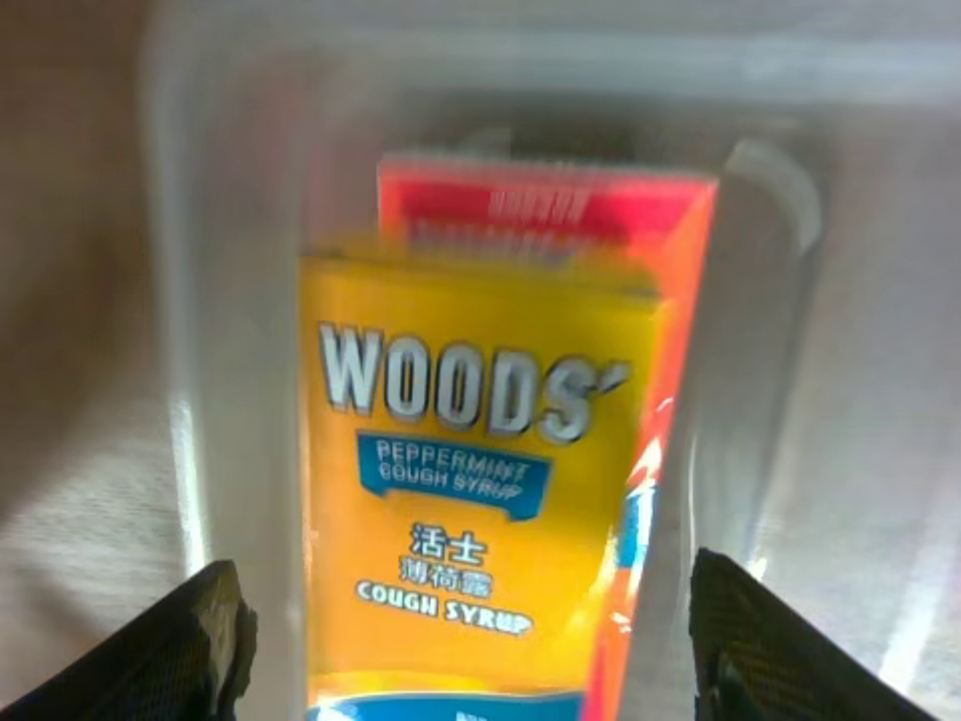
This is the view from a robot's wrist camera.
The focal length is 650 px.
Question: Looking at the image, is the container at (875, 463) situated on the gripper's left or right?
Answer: Right

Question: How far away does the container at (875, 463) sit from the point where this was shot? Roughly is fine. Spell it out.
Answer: One hundred seventy-nine millimetres

